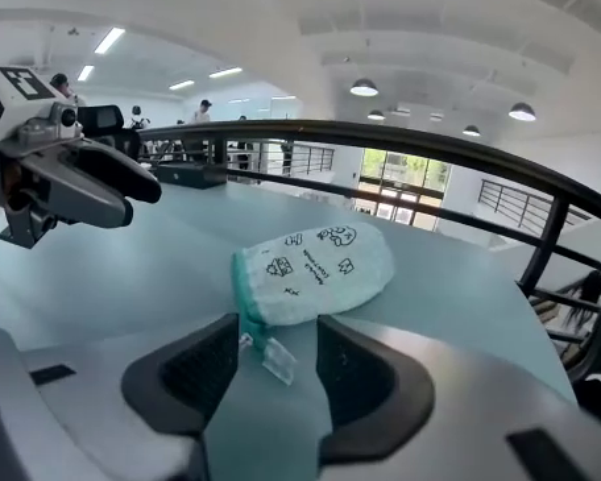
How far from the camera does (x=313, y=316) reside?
0.190 m

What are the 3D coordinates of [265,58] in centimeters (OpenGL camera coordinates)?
(-59.1, 354.8, -291.2)

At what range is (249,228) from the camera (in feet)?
1.289

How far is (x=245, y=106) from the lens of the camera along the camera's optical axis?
186.62 inches

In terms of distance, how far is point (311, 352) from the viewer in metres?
0.172

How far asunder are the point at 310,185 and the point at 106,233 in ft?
2.292

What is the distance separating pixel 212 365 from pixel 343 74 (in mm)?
6139

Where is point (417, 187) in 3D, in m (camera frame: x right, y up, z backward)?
(3.846, 1.624, -5.979)

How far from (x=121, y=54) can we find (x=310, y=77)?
4.622 meters

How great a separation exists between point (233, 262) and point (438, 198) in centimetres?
740.1

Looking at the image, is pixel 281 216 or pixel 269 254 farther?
pixel 281 216

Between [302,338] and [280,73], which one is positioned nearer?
[302,338]

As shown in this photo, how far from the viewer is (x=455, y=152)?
49.8 centimetres

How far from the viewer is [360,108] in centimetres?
531.9

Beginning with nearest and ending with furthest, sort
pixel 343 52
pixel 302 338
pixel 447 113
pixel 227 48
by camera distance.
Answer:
pixel 302 338 → pixel 227 48 → pixel 343 52 → pixel 447 113

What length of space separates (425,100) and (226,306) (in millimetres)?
6768

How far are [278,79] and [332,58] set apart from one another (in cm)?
156.8

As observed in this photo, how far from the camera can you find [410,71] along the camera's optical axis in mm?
3521

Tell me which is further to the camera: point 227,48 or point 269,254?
point 227,48

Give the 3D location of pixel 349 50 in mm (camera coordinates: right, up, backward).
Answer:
(1274, 4226, -3324)

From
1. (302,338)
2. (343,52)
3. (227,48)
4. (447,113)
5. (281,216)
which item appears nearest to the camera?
(302,338)

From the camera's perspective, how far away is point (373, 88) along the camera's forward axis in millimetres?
3074

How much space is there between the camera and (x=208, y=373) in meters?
0.075
